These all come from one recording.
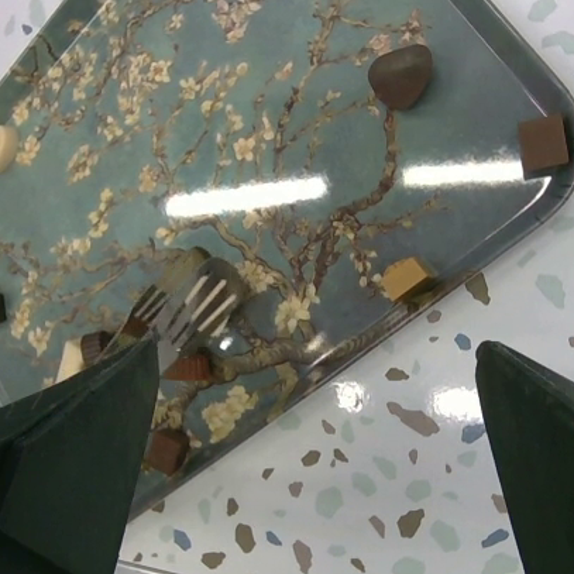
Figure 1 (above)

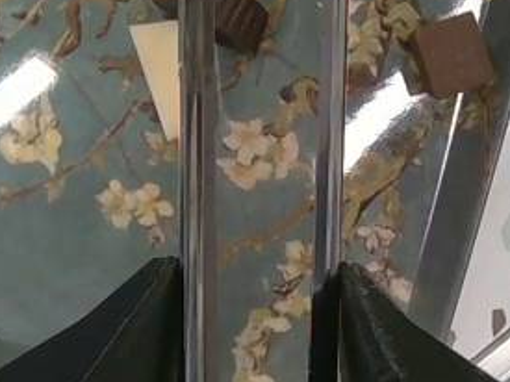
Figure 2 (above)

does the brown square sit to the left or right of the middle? Right
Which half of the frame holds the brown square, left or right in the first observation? Right
